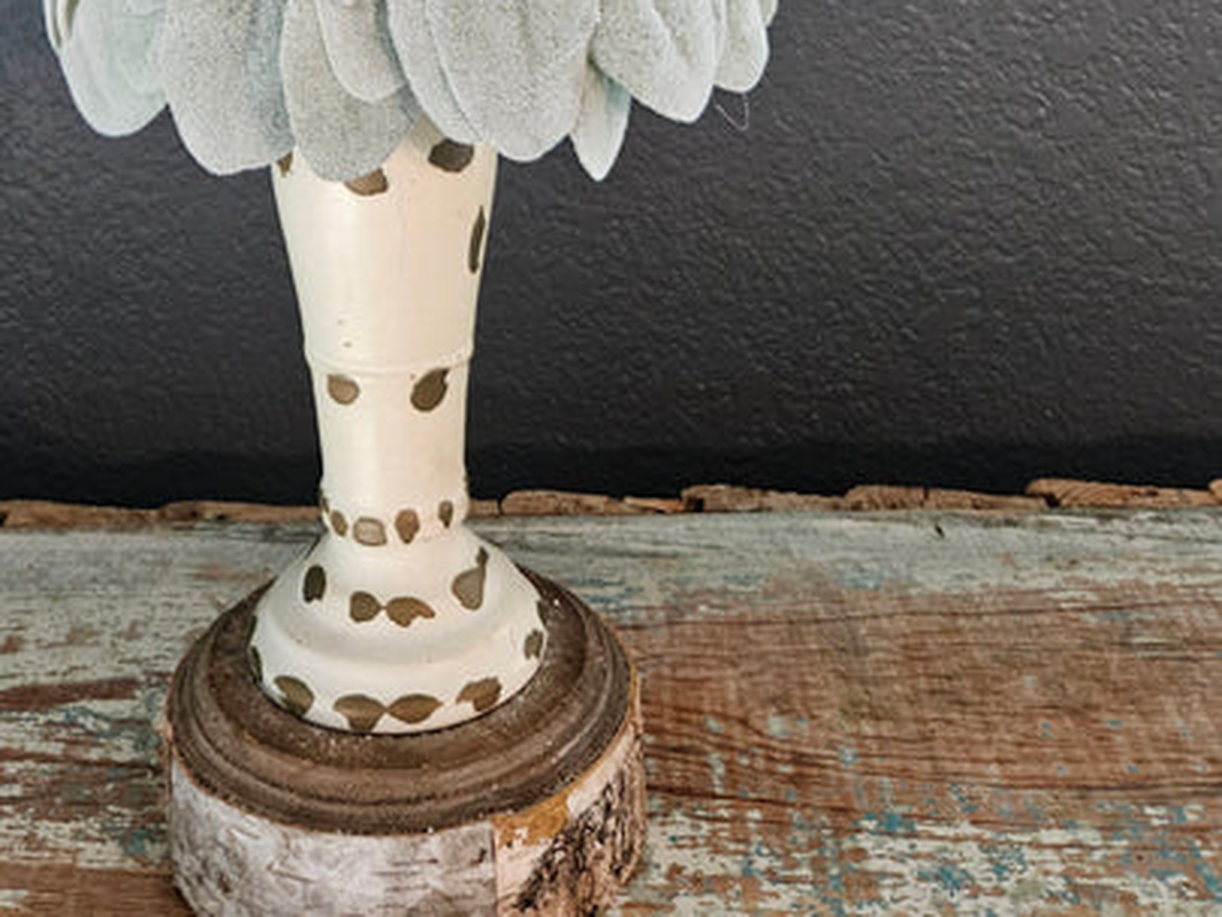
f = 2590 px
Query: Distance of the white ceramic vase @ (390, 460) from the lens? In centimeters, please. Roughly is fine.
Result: roughly 70 centimetres
